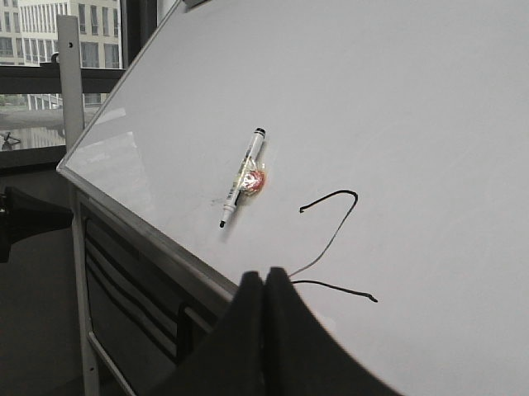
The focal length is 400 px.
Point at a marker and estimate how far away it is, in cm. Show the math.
Pixel: (230, 204)
Edges: (221, 227), (262, 129)
Apparent span = √((262 − 221)² + (227 − 129)²) = 106 px
Real span ≈ 13.5 cm
Depth = focal length × real span ÷ apparent span = 400 × 13.5 ÷ 106 = 50.9 cm
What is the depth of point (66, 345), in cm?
115.2
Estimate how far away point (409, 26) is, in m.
0.474
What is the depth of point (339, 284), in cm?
37.9
